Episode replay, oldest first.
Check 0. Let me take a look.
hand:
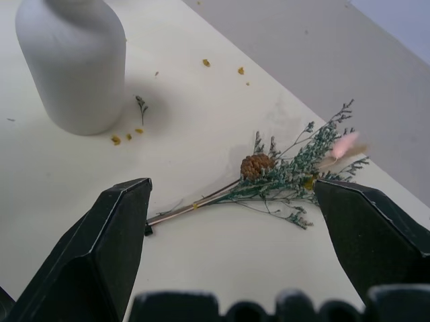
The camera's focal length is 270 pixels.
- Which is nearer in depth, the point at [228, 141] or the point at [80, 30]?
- It's the point at [80, 30].
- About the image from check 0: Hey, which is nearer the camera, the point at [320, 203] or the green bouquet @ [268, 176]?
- That would be the point at [320, 203].
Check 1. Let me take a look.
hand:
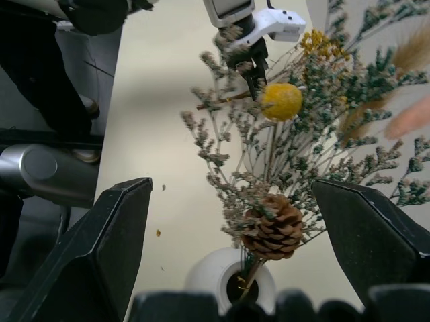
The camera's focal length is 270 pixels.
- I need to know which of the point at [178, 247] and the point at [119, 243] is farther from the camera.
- That would be the point at [178, 247].
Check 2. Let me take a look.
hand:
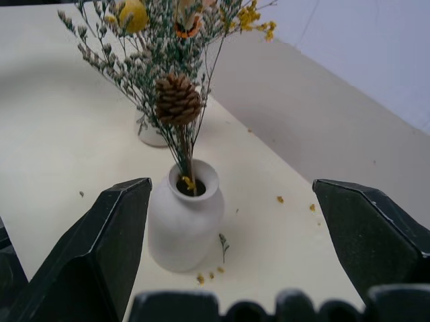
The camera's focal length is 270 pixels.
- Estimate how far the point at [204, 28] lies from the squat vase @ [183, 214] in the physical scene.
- I'd say 6.0 inches.
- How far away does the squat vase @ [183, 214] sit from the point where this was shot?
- About 9.0 inches from the camera.
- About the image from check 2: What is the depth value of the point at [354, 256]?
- The depth is 3.1 inches.
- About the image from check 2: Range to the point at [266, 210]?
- Maybe 15.3 inches.
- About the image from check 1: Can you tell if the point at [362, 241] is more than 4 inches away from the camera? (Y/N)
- N
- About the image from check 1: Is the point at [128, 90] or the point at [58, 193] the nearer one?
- Closer: the point at [128, 90]
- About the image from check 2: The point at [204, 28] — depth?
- Approximately 8.0 inches.
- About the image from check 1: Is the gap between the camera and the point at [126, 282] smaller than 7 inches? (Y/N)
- Y
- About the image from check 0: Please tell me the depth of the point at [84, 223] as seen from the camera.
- Somewhere near 2.6 inches.
